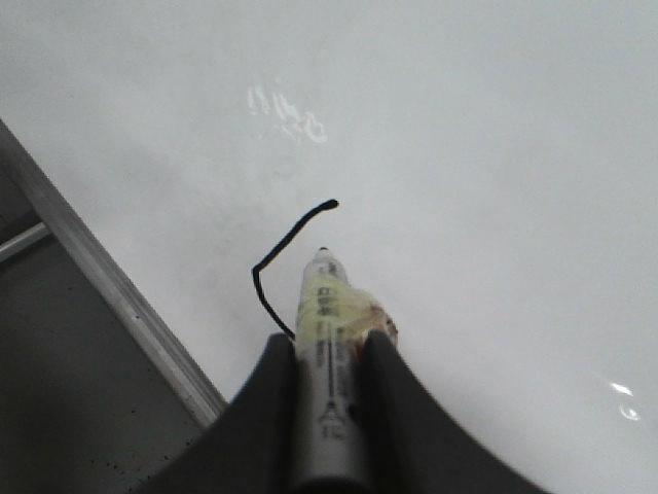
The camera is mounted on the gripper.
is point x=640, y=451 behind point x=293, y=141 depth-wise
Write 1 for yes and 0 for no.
0
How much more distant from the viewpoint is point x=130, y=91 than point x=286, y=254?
4.6 cm
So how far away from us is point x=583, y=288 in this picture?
17.5 cm
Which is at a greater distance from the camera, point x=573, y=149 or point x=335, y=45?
point x=335, y=45
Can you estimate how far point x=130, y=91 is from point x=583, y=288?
24.2 cm
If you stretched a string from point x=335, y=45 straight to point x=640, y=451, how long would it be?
19.0 cm
